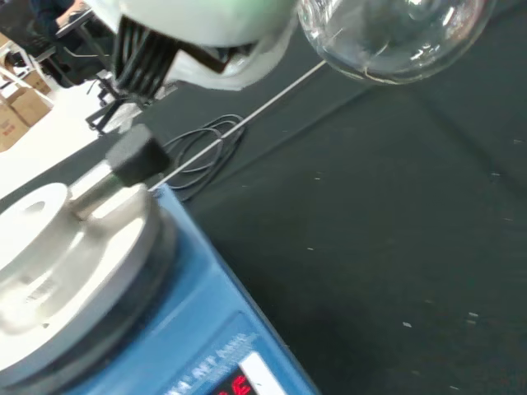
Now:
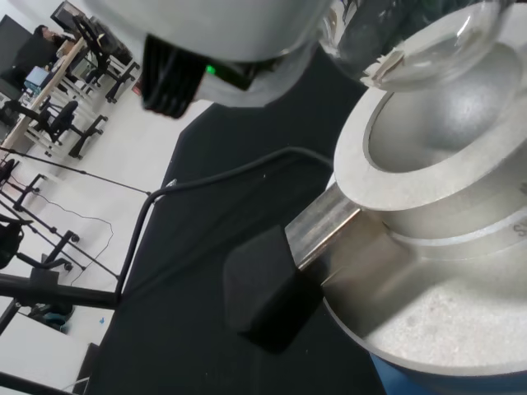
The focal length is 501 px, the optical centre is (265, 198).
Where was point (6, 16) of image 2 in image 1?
out of view
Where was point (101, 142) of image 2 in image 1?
out of view
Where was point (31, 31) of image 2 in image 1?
out of view
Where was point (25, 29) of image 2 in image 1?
out of view
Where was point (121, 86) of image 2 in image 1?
out of view
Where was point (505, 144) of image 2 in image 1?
[10, 255]
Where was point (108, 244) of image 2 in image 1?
out of view
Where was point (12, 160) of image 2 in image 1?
out of view
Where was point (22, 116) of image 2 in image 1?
out of view
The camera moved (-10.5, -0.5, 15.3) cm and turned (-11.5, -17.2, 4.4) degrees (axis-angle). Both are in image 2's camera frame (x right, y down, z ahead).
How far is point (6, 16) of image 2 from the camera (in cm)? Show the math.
Same point in image 1: out of view, so can't triangulate
Depth by eye ≈ 500.8 cm
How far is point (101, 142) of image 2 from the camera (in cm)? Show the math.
Same point in image 1: out of view, so can't triangulate
Depth by eye ≈ 500.5 cm
